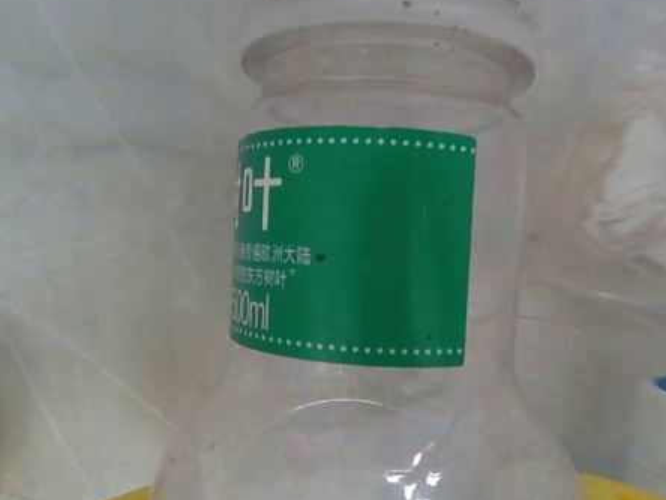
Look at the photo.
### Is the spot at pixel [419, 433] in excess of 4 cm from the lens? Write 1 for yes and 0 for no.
1

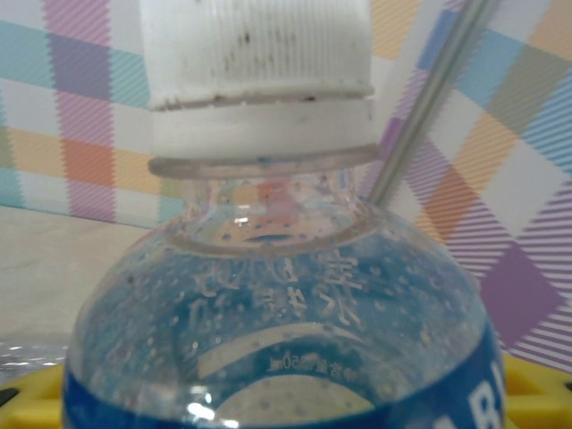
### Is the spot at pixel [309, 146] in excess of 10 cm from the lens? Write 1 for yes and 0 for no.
0

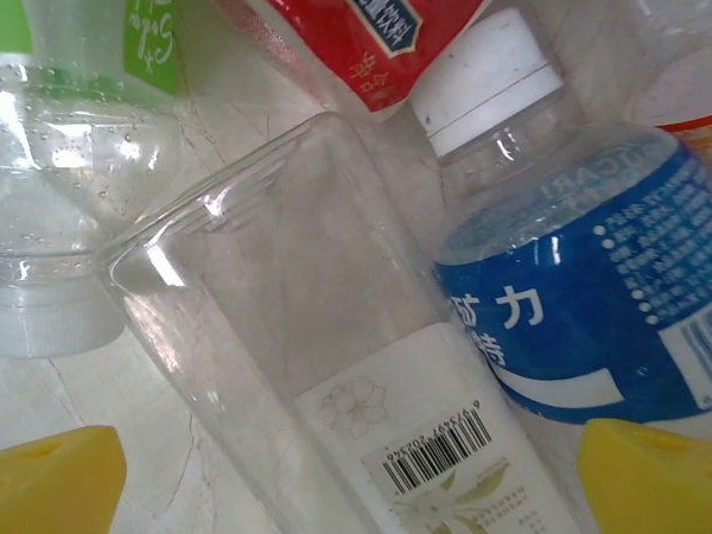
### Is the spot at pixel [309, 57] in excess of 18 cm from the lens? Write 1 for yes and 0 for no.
0

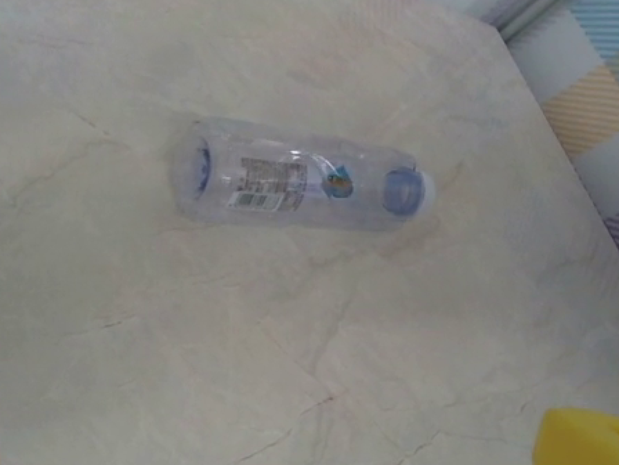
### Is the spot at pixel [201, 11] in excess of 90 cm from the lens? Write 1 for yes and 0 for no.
0

